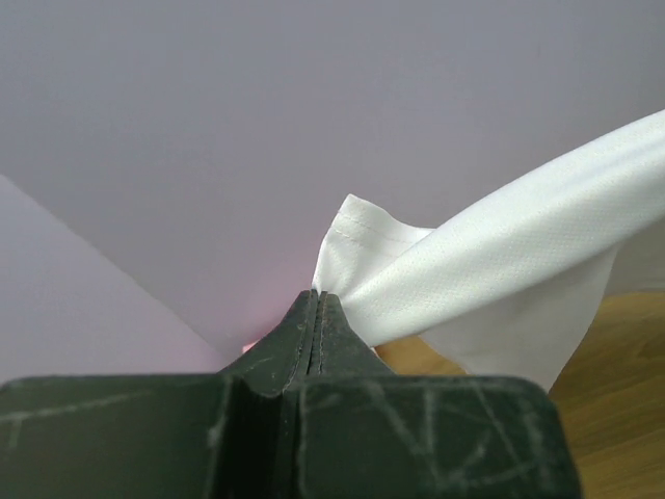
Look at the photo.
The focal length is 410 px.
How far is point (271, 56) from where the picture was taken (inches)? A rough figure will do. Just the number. 18
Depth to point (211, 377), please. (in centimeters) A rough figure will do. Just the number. 4
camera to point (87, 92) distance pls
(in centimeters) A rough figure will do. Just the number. 44
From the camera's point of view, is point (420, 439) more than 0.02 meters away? yes
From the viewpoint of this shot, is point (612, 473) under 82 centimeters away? yes
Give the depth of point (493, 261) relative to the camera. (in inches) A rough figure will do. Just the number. 7
